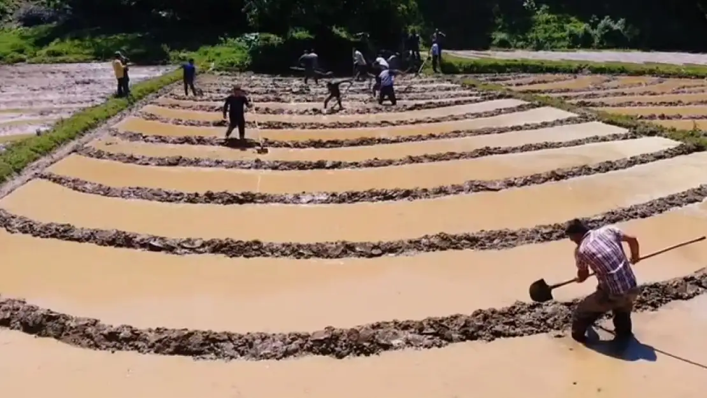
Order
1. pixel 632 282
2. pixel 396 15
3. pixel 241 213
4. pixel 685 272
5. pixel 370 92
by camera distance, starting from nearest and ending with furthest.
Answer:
pixel 632 282 < pixel 685 272 < pixel 241 213 < pixel 370 92 < pixel 396 15

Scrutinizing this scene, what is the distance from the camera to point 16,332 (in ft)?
19.4

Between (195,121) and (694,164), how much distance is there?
827 cm

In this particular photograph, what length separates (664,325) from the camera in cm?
592

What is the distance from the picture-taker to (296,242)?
7.62 metres

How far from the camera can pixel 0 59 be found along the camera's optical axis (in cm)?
2694

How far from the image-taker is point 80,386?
513cm

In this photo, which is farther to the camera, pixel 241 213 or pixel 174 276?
pixel 241 213

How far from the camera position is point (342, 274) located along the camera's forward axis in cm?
690

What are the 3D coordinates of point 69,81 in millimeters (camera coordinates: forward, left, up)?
(21031, 7662, 3175)

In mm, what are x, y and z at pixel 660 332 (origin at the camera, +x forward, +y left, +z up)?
(5801, -2279, -994)

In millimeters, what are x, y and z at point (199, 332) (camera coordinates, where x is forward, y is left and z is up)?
(5680, 1124, -969)

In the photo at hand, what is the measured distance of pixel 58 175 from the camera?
10242 mm

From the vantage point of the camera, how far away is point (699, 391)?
16.4 feet

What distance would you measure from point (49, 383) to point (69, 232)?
3.02m

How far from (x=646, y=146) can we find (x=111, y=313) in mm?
8367

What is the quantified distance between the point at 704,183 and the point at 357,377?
6.24m

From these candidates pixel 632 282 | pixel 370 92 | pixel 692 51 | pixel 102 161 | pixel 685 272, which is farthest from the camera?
pixel 692 51

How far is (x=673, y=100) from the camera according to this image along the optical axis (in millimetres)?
16562

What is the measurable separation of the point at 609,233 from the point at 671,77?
17.1 m

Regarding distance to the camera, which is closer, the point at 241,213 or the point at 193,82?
the point at 241,213

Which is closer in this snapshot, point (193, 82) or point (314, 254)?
point (314, 254)

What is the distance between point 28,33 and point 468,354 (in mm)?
29617
